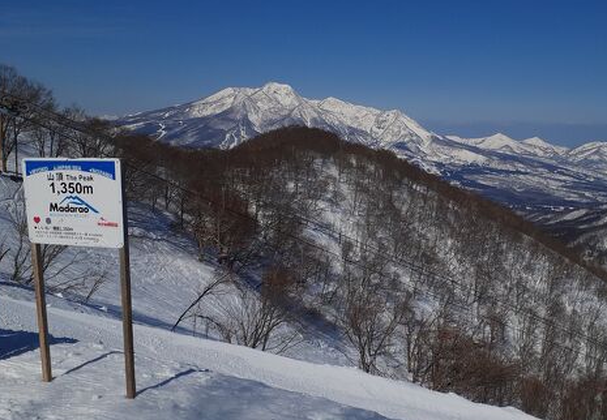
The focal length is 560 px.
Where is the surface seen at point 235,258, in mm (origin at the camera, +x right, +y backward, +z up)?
(-5647, -47423, -4150)

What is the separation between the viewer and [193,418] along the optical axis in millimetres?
5558

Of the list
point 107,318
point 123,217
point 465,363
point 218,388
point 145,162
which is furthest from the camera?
point 145,162

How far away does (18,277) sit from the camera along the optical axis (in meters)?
25.4

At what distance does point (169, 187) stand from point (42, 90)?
13.3 metres

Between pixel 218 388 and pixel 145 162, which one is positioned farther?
pixel 145 162

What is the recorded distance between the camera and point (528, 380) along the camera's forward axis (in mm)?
40305

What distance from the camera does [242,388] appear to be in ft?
22.4

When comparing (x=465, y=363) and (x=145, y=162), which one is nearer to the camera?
(x=465, y=363)

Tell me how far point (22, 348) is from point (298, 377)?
17.9 ft

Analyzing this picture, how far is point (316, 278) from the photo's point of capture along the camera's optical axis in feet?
191

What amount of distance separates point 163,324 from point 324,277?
110 ft

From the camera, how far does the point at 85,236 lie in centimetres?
578

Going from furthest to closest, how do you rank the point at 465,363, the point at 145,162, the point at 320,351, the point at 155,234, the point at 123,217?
the point at 145,162 > the point at 155,234 > the point at 320,351 > the point at 465,363 > the point at 123,217

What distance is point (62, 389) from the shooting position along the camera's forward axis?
594 centimetres

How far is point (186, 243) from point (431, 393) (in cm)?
3824

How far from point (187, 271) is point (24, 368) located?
35.7 metres

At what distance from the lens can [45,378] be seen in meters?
6.17

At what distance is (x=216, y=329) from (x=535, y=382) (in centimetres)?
2505

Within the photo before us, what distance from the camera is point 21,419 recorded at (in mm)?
5133

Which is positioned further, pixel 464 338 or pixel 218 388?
pixel 464 338

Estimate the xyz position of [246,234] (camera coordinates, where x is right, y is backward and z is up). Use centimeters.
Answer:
(-500, -4971, -216)

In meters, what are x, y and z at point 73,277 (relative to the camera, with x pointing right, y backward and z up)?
(-12.27, -30.99, -3.64)
